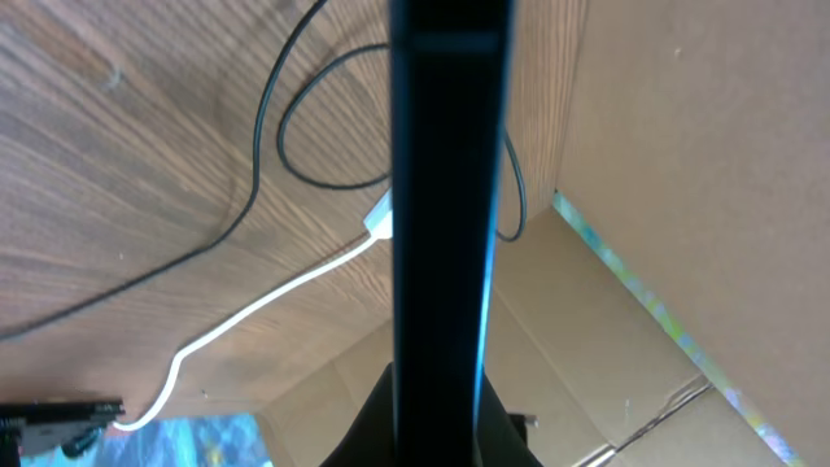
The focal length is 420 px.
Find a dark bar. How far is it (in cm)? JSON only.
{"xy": [450, 34], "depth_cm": 4.0}
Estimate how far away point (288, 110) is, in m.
0.343
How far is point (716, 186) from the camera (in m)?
0.463
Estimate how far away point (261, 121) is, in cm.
33.2
